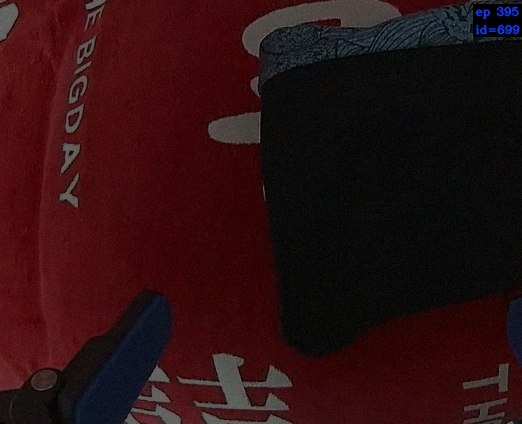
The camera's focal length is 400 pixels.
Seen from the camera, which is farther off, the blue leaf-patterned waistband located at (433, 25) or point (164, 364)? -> Point (164, 364) is the farther one.
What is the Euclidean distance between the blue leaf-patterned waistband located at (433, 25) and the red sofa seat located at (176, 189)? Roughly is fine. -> Around 24 centimetres.
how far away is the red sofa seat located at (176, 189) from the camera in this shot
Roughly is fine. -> Depth: 35 centimetres.
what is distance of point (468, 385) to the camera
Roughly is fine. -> About 28 centimetres from the camera.
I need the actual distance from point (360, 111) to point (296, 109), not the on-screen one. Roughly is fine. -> About 4 centimetres apart.
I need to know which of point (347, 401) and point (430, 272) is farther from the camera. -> That's point (347, 401).
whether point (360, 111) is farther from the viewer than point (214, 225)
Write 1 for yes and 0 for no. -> 0
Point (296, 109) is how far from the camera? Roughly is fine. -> Somewhere near 25 centimetres.
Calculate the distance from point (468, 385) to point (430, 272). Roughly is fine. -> Straight line: 14 centimetres.
